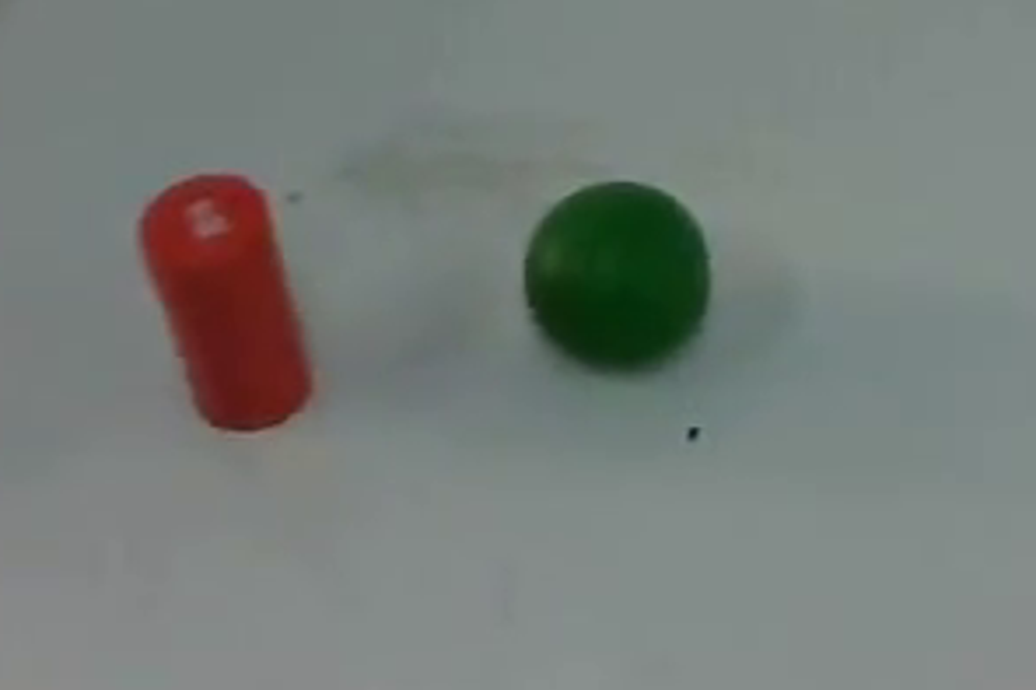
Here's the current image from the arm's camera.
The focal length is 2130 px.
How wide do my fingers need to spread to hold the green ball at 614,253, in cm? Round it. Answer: Probably around 4 centimeters.
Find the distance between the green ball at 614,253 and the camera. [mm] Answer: Roughly 485 millimeters.
